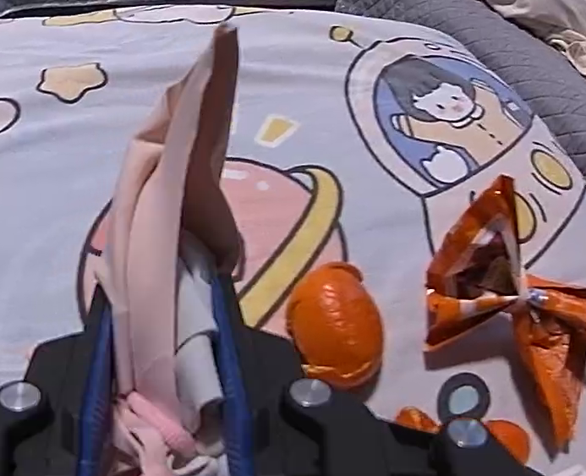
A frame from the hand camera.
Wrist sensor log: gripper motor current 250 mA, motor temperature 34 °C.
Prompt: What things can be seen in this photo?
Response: Black and blue gripper jaws, pink and white material, orange peel-like pieces, a shiny orange wrapper, a cartoon-print fabric and a grey quilted cover.

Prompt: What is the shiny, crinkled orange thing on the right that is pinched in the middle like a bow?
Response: It looks like a twisted wrapper or packet.

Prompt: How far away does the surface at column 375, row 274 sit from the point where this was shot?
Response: Approx. 299 mm

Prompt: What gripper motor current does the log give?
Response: The log gives a gripper motor current of 250 mA.

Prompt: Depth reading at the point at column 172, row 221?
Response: Approx. 106 mm

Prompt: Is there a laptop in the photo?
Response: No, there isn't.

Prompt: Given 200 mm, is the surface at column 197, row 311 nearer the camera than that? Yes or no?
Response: Yes

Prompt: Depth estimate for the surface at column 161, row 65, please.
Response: Approx. 381 mm

